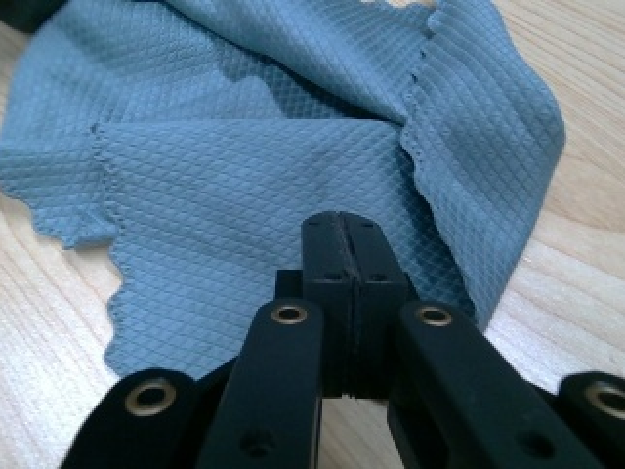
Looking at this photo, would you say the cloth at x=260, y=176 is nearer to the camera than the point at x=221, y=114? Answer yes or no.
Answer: Yes
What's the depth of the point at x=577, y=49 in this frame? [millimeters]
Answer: About 159 mm
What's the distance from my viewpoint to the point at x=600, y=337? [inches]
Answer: About 4.4 in
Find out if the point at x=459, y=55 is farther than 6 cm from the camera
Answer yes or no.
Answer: Yes
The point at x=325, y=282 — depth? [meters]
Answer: About 0.077 m
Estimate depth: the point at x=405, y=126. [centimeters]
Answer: About 11.6 cm
